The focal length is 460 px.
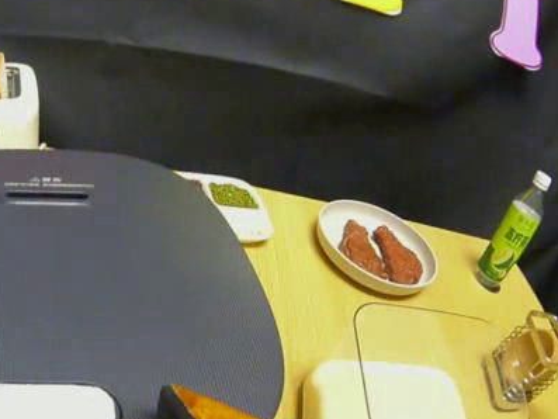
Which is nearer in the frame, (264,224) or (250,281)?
(250,281)

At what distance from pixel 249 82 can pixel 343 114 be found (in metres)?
0.19

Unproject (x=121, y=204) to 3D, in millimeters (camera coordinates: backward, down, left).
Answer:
(-235, -3, 86)

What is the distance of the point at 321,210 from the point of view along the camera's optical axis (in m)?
0.66

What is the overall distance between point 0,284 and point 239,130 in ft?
2.10

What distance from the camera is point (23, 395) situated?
0.12 m

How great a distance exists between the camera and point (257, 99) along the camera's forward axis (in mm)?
748

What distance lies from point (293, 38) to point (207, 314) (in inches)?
25.52

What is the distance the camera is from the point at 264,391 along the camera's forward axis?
16.4 centimetres

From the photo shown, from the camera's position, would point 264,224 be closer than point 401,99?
Yes

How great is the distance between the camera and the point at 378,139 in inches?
33.22

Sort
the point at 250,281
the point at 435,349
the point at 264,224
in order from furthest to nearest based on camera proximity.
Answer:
the point at 264,224
the point at 435,349
the point at 250,281

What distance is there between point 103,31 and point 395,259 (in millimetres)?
584

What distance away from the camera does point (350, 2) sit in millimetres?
707

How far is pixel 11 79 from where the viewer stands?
0.48 m

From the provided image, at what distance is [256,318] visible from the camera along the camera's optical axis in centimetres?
19.6

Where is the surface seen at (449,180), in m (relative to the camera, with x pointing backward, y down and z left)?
(-0.916, -0.067, -0.376)
